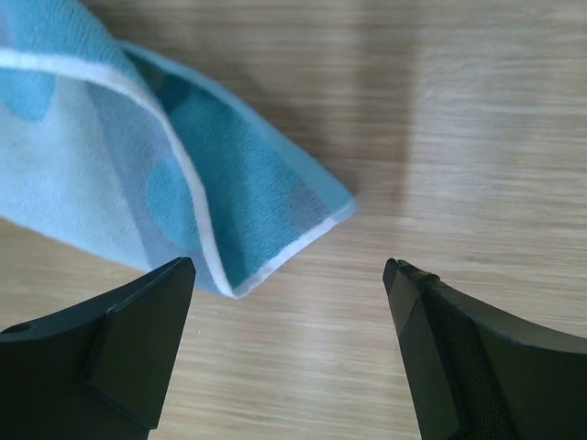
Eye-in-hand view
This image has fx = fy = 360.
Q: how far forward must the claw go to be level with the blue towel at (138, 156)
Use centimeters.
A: About 3.6 centimetres.
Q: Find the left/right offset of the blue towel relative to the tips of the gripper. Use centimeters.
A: 6.4 centimetres to the left or so.
